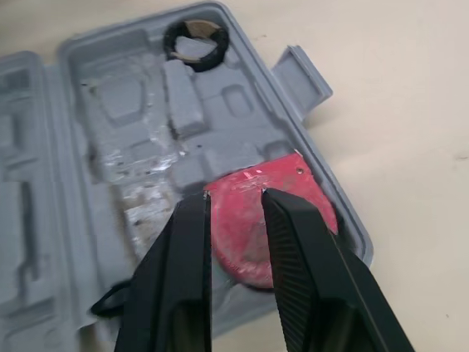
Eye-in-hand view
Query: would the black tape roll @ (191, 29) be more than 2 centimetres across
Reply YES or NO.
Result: YES.
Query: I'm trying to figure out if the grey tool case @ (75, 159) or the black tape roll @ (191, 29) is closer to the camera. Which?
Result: The grey tool case.
